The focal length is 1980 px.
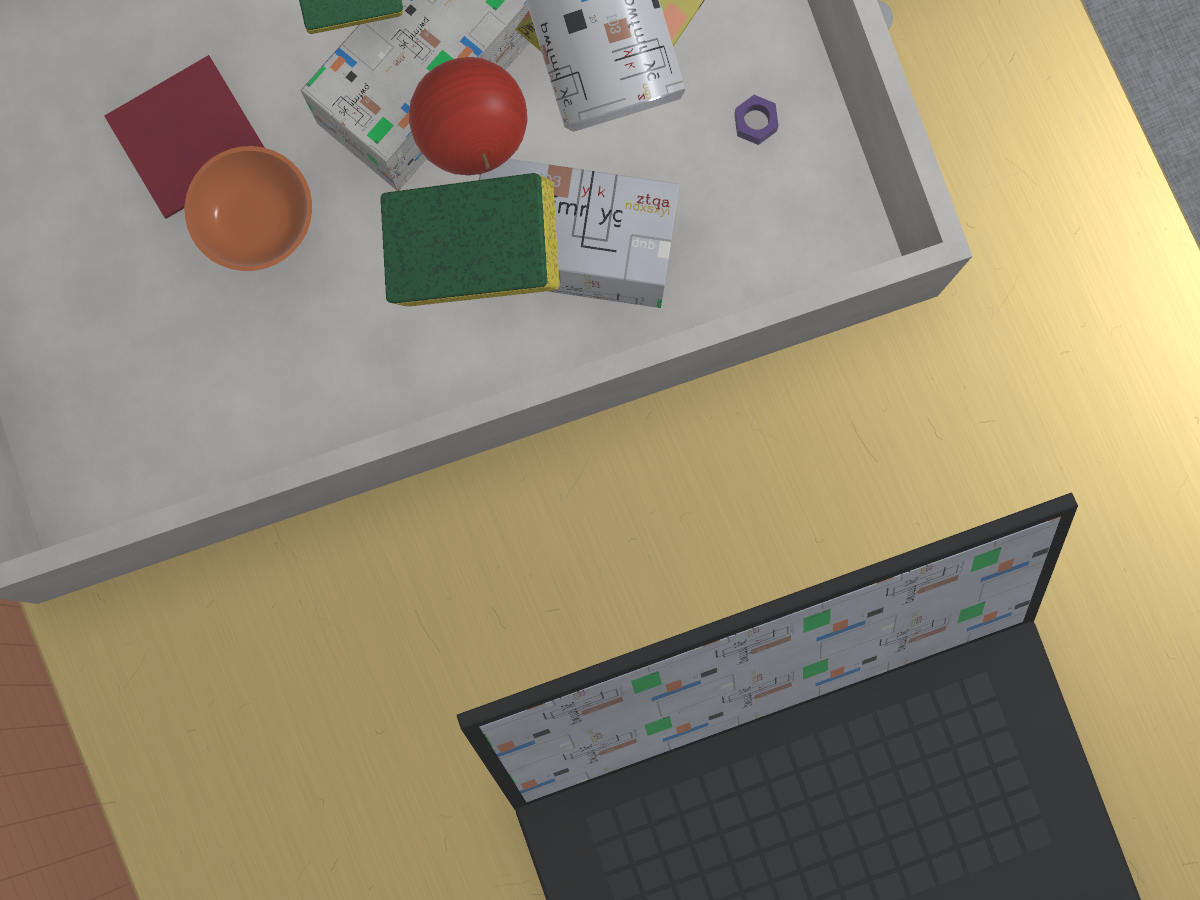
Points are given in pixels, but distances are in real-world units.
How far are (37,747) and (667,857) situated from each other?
46.6 centimetres

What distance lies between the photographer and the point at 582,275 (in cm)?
119.4

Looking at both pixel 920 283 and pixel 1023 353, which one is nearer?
pixel 920 283

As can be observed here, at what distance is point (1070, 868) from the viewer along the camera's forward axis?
3.971ft

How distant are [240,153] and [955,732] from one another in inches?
22.55

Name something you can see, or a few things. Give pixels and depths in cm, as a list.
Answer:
- bowl (248, 208): 126.3 cm
- tile (180, 130): 126.8 cm

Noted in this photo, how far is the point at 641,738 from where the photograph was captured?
45.73 inches

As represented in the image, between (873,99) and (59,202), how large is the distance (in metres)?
0.518

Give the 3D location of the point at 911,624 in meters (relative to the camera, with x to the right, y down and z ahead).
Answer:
(0.178, 0.100, 1.136)

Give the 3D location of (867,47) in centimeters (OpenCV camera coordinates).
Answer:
(15.7, -23.7, 116.7)

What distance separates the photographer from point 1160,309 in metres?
1.263

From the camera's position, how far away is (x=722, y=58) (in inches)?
50.35

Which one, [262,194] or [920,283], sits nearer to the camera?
[920,283]

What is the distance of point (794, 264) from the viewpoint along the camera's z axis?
1263mm

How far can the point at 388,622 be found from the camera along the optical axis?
1240mm

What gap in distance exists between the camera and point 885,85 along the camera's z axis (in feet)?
3.794

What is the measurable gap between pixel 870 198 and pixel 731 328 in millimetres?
185
